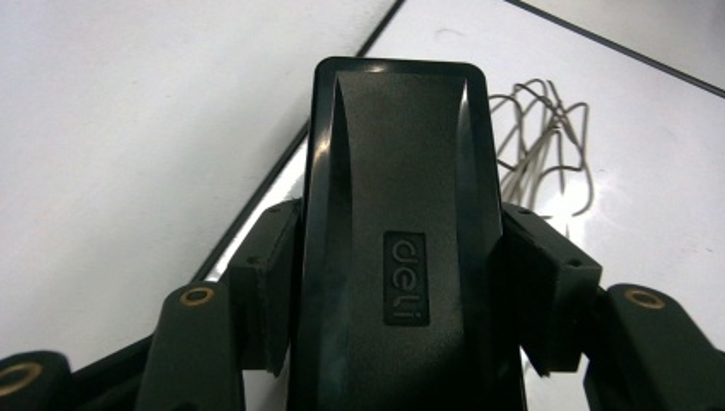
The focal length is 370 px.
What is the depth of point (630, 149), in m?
0.138
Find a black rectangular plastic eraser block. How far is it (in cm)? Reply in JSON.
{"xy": [404, 345], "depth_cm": 7.3}
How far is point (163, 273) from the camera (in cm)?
11.3
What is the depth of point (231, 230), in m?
0.119
